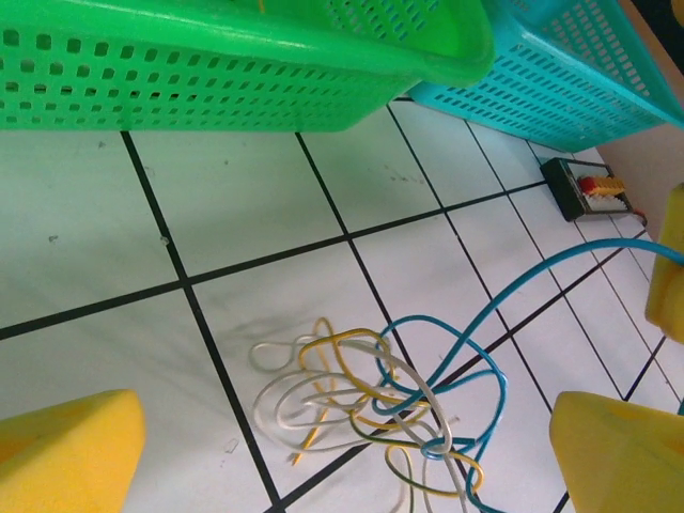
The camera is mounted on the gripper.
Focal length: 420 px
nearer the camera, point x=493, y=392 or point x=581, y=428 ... Point x=581, y=428
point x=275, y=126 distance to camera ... 9.0 inches
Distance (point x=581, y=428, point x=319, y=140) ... 8.8 inches
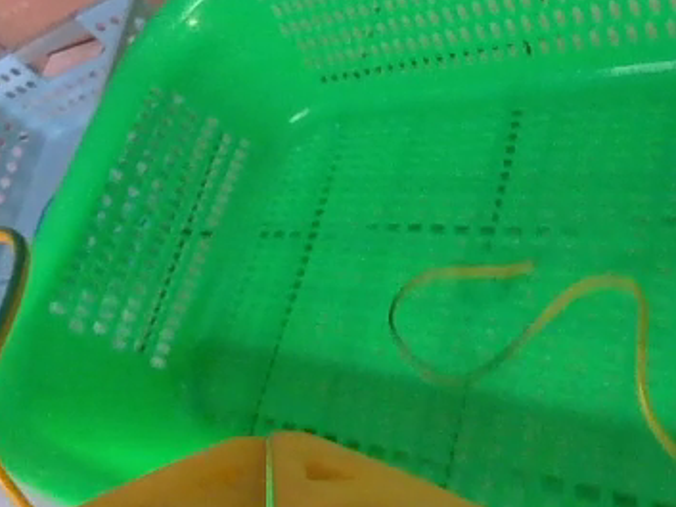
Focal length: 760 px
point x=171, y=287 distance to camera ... 15.3 inches
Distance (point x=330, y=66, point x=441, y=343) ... 6.4 inches
